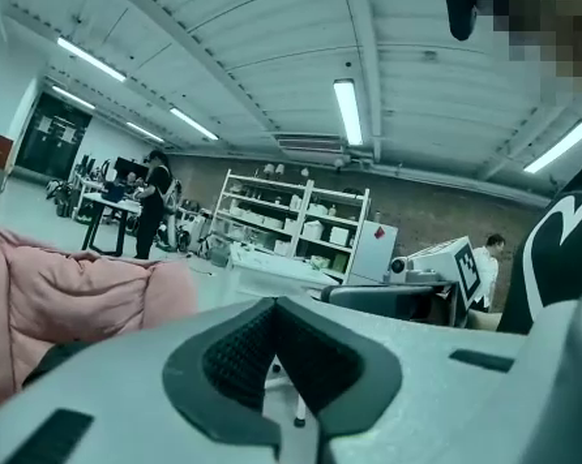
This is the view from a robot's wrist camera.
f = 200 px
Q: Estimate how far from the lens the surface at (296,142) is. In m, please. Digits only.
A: 3.530
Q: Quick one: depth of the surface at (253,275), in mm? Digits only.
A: 1347
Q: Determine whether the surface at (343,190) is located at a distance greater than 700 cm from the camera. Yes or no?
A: no
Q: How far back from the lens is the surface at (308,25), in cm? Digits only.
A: 128.6
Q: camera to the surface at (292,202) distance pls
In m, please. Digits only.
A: 3.702
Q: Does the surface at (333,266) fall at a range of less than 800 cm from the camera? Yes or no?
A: yes
